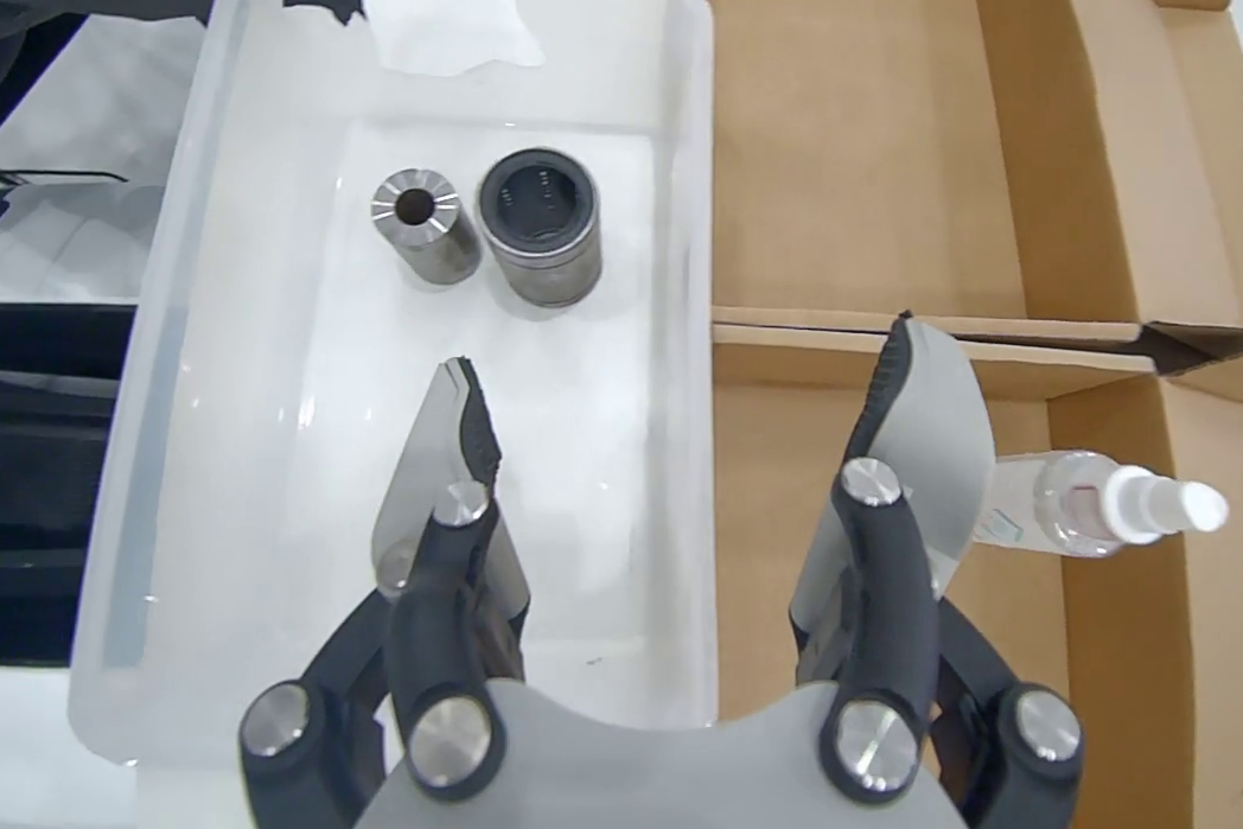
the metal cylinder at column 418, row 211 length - 5.6 cm
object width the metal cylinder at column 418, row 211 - 3.6 cm
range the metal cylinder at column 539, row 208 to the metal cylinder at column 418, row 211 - 5.7 cm
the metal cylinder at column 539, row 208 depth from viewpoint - 25.8 cm
